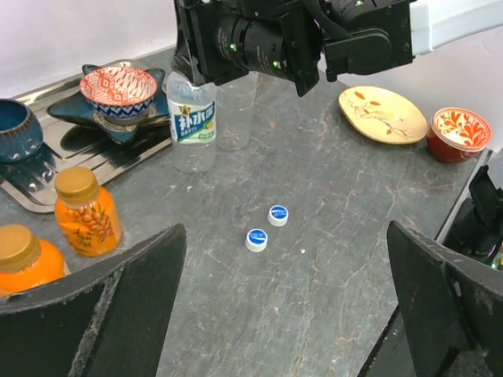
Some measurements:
Question: From the camera's angle, does the labelled bottle at (191, 103) head right if it's pushed at the cap at (20, 250)?
Answer: no

Question: If you scatter-plot the objects' pixel coordinates on matplotlib's default y-up axes without inverting them, which of the orange bottle at (86, 210) or the labelled bottle at (191, 103) is plotted lower?
Answer: the labelled bottle

Question: Consider two statements: the cap at (20, 250) is to the right of the labelled bottle at (191, 103), and the cap at (20, 250) is to the left of the labelled bottle at (191, 103). Which statement holds, the second claim or the first claim?
Answer: the second claim

Question: Cropping in from just one edge, from which edge, top or bottom, would the labelled bottle at (191, 103) survive longer than the cap at (20, 250)?
Answer: bottom

